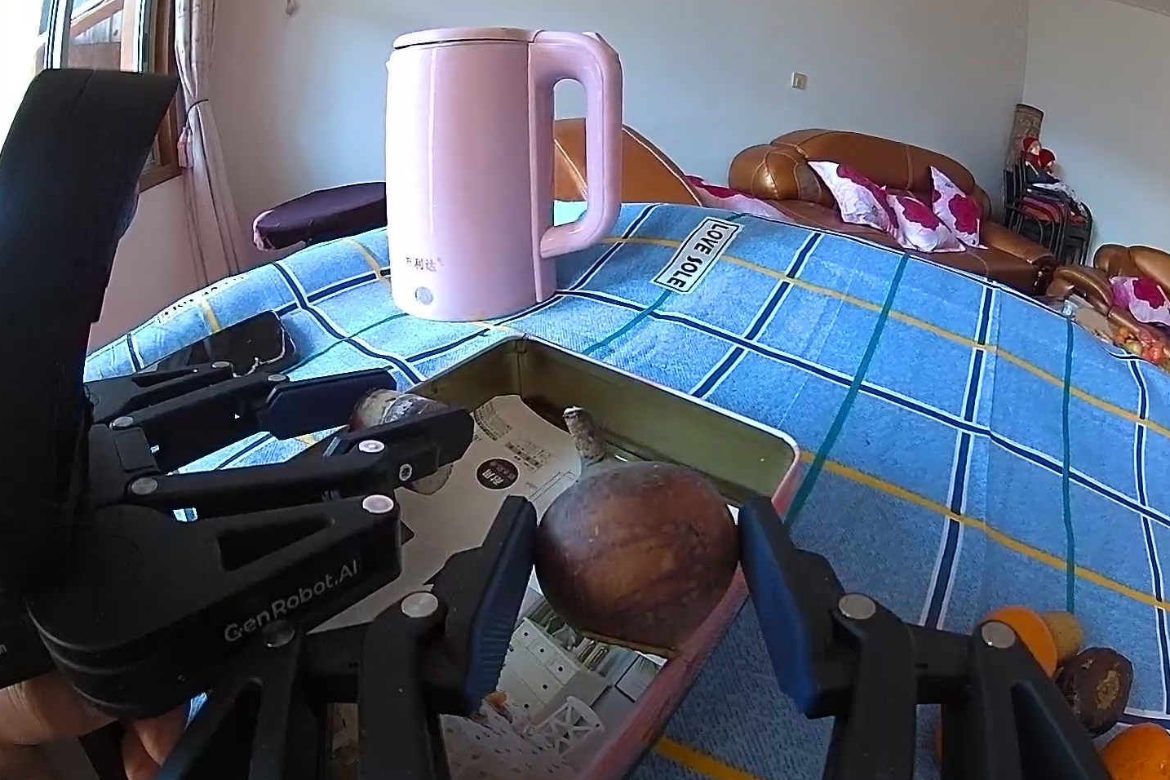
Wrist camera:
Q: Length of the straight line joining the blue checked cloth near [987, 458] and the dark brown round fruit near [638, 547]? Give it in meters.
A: 0.240 m.
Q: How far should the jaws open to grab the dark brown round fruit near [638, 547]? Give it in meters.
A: 0.044 m.
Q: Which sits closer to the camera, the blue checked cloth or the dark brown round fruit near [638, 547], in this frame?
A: The dark brown round fruit.
